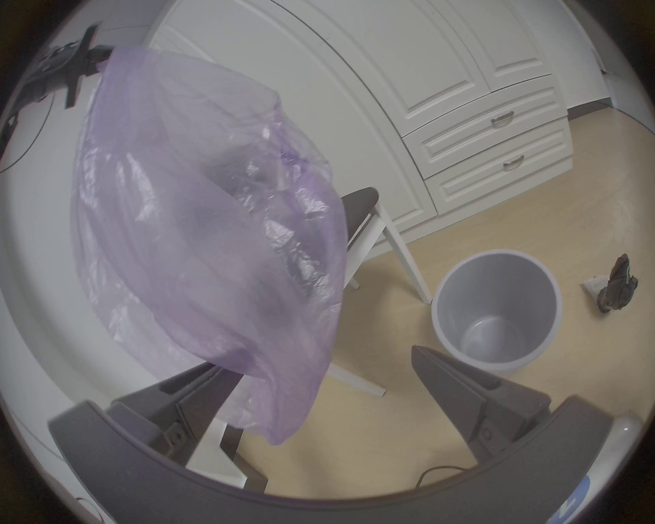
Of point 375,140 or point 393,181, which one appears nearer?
point 375,140

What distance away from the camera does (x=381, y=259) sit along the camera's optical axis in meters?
0.893

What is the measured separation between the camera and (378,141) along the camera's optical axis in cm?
55.0

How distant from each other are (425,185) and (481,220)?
293 millimetres

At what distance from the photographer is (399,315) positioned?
0.595 meters

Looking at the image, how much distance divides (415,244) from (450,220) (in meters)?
0.200

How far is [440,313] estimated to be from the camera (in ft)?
0.980

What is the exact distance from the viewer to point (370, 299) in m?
0.750

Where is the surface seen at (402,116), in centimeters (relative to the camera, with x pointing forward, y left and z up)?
(47.1, -25.6, 50.3)

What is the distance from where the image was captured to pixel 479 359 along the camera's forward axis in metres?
0.334

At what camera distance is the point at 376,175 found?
640 millimetres

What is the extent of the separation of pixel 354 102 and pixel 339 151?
190 millimetres

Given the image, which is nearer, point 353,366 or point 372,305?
point 353,366

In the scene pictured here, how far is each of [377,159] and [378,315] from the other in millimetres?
600

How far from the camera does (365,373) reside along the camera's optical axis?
525mm

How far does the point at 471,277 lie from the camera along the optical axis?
316mm

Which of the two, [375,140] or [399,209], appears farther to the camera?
[399,209]

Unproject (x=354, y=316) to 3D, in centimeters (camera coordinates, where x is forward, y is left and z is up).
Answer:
(74.1, -11.8, -23.3)

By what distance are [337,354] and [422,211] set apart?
695 millimetres

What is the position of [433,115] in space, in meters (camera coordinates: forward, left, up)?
(0.437, -0.364, 0.505)

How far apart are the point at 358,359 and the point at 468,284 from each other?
44.0cm
